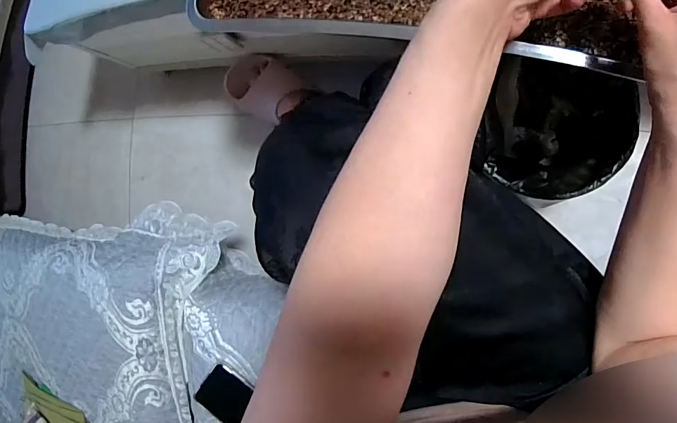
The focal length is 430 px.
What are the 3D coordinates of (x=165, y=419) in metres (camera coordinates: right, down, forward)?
(-0.293, 0.312, 0.584)

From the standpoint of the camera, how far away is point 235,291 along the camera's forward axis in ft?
1.988

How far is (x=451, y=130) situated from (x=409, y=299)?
0.325ft

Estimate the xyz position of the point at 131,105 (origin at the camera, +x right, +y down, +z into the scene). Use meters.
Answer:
(-0.528, -0.243, 0.964)

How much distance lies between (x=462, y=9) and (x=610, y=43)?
20.4 centimetres

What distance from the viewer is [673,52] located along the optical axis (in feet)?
0.694

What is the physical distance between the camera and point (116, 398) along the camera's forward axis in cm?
55.6

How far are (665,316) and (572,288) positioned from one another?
89 mm

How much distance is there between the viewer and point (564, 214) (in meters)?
0.782

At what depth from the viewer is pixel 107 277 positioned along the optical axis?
56.5 cm

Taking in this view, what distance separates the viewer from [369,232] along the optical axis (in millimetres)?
235

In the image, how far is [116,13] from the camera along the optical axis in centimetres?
51.0

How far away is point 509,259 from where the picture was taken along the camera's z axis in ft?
1.017

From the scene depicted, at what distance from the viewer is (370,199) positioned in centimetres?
23.7

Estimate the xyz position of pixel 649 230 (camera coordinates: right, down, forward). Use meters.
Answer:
(0.237, 0.017, 0.271)
